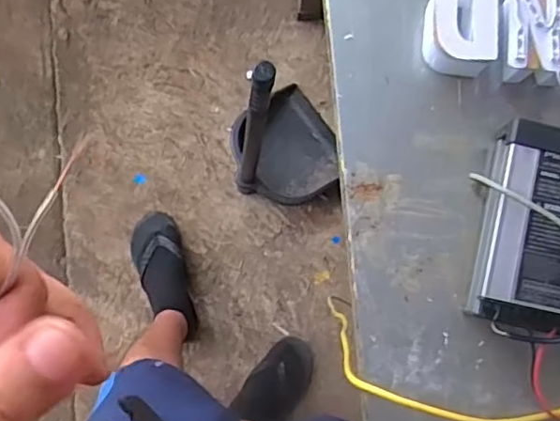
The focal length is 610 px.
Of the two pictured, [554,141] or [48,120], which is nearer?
[554,141]

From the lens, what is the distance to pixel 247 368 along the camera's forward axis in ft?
4.200

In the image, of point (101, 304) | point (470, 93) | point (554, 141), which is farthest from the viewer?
point (101, 304)

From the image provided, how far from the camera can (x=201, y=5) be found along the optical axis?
1432mm

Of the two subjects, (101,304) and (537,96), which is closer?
(537,96)

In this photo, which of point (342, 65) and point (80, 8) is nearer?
point (342, 65)

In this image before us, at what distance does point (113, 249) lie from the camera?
134.3 cm

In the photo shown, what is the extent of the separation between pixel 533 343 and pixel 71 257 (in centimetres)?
104.8

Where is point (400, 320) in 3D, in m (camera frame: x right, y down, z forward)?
(0.110, 0.101, 0.550)

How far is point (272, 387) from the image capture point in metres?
1.239

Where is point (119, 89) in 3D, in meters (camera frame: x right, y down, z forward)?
(-0.349, -0.263, 1.397)

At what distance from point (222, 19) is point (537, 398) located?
113.8 cm

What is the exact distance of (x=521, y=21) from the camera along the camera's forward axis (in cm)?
54.8

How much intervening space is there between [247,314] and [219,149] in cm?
36.3

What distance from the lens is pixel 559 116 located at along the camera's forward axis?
1.961 ft

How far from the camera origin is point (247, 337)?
4.245 feet

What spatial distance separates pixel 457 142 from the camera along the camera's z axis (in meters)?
0.574

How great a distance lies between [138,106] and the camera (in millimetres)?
1391

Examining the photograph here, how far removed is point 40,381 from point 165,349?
0.909 meters

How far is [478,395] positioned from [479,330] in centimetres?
5.9

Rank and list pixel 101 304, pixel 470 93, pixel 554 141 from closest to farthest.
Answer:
1. pixel 554 141
2. pixel 470 93
3. pixel 101 304

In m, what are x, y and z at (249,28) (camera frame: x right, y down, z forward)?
(-0.067, -0.409, 1.419)

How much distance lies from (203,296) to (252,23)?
24.45 inches
